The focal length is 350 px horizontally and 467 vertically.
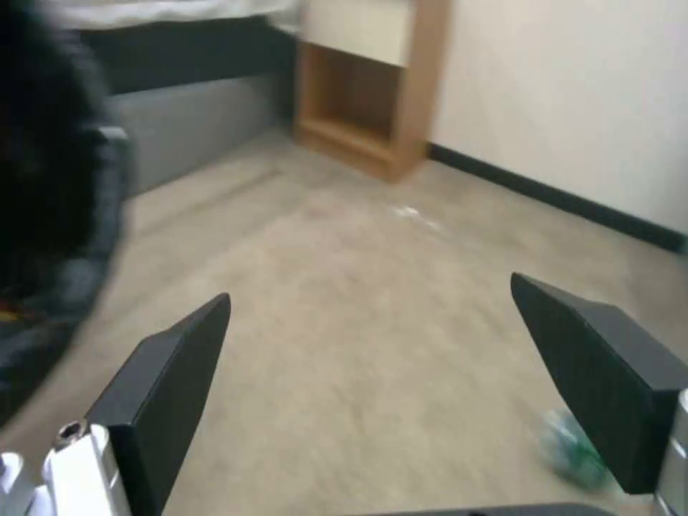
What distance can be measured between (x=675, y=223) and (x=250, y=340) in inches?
48.83

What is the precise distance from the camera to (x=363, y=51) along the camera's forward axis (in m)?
1.063

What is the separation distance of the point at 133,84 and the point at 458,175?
1.028 metres

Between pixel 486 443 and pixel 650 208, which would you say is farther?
pixel 650 208

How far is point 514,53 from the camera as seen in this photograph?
113.8 cm

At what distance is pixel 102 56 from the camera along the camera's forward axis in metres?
0.752

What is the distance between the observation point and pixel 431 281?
2.609 ft

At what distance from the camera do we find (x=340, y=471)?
1.504 feet

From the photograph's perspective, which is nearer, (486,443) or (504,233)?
(486,443)

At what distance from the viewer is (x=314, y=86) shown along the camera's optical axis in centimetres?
127.3

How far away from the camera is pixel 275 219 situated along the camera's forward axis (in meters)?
0.901

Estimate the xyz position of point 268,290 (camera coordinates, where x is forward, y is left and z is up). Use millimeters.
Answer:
(700, 150, -54)

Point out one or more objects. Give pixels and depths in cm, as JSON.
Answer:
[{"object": "bottle", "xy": [572, 449], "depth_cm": 47.0}]

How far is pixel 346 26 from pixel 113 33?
2.018ft

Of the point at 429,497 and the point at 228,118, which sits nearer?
the point at 429,497

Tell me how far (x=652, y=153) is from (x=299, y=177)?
3.427ft

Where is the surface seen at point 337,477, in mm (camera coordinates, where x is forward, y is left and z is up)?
(453, 8, -215)

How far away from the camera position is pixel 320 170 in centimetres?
115.5
